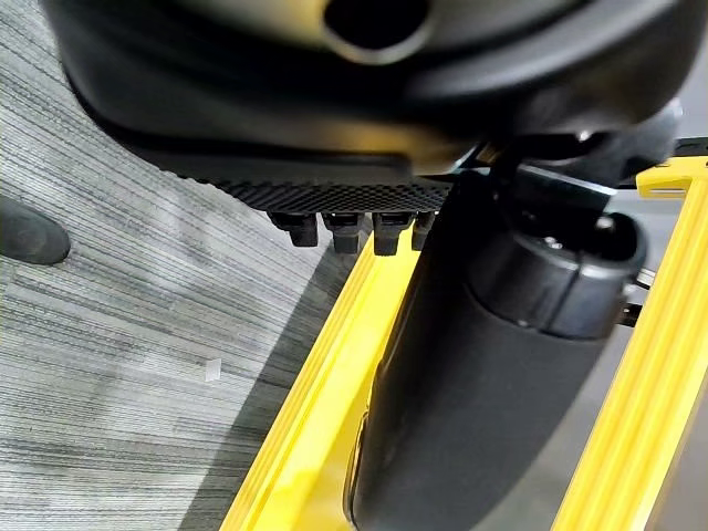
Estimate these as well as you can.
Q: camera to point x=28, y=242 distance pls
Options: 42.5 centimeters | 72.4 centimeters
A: 42.5 centimeters
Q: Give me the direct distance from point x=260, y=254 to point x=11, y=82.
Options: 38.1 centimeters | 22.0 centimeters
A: 38.1 centimeters
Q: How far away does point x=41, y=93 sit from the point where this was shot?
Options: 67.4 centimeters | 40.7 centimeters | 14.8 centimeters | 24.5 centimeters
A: 40.7 centimeters
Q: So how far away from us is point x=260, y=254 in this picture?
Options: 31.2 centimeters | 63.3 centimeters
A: 63.3 centimeters
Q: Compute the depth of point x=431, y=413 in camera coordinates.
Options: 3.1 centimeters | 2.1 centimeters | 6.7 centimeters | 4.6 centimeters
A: 6.7 centimeters
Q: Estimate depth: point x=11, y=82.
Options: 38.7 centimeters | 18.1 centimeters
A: 38.7 centimeters
